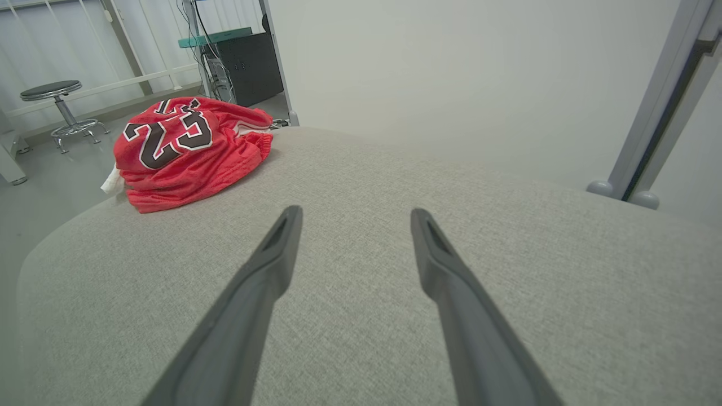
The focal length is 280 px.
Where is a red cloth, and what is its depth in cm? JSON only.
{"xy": [194, 142], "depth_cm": 32.8}
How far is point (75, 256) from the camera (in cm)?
29.6
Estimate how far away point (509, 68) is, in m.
0.53
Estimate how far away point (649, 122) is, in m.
0.43
